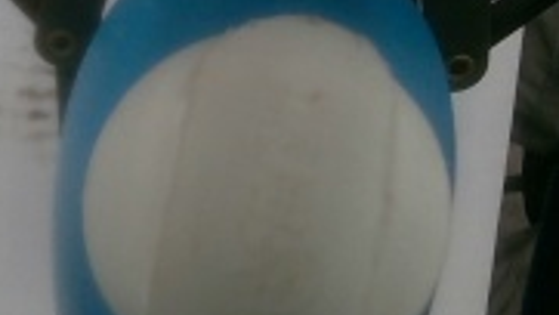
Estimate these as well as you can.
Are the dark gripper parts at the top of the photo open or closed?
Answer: Open, spread apart
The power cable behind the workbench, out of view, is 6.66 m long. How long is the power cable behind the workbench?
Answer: 6.66 m
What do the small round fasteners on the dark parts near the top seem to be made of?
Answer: They seem to be made of metal.
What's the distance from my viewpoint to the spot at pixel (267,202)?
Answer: ~0.054 m
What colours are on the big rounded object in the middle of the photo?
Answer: Blue and white
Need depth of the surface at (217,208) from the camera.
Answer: ~0.054 m
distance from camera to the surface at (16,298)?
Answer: ~0.327 m
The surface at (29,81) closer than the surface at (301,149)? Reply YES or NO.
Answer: NO
